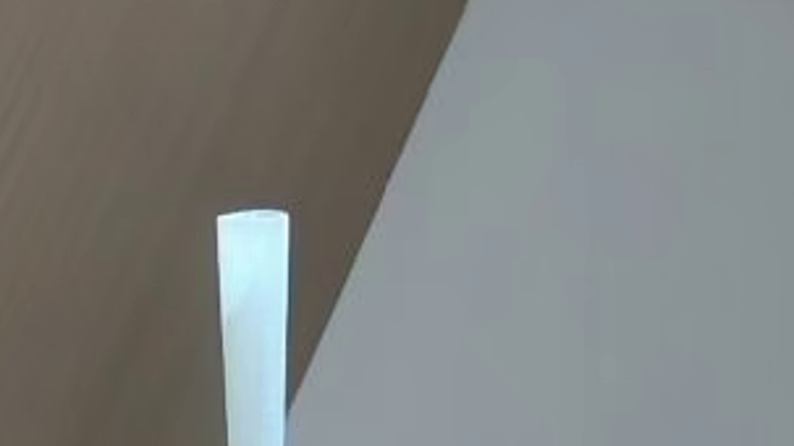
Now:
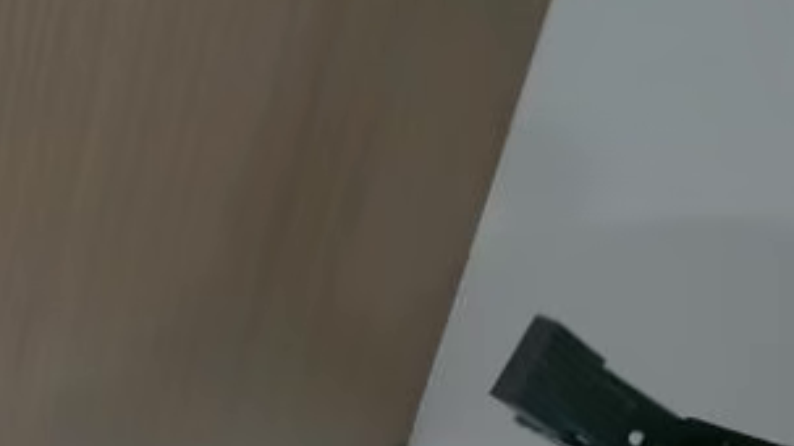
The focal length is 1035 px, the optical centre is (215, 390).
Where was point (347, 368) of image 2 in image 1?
out of view
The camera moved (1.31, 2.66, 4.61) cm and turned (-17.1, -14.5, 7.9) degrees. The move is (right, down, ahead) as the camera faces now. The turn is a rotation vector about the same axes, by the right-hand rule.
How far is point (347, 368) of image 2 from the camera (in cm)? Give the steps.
Same point in image 1: out of view, so can't triangulate
Depth by eye ≈ 71.5 cm
